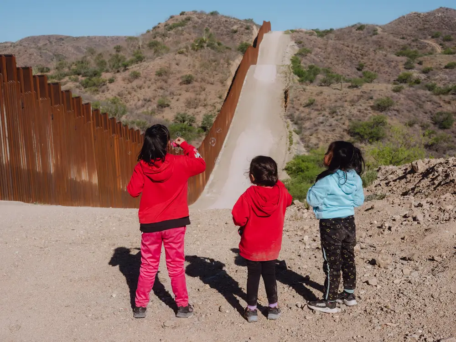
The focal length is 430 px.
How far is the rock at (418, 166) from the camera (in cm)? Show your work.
Edges: (411, 168), (424, 164)
True size ≈ 29.7 cm
Size in pixels = √((424 - 411)² + (168 - 164)²) = 14 px
Distance = focal length × true size / size in pixels = 430 × 29.7 / 14 = 912.2 cm
